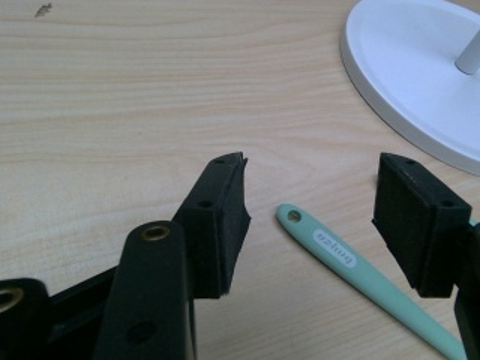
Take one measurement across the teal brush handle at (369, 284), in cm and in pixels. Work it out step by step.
True span ≈ 1.2 cm
Endpoints: (363, 292), (380, 273)
Span in the image = √((380 - 363)² + (292 - 273)²) = 25 px
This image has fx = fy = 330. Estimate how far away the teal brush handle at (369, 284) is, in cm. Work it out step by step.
Depth = focal length × true span / span in the image = 330 × 1.2 / 25 = 15.8 cm
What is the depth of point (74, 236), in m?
0.136
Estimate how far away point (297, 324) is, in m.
0.138
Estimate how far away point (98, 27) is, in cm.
20.6
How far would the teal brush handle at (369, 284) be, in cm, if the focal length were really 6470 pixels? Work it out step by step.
Depth = focal length × true span / span in the image = 6470 × 1.2 / 25 = 310.6 cm
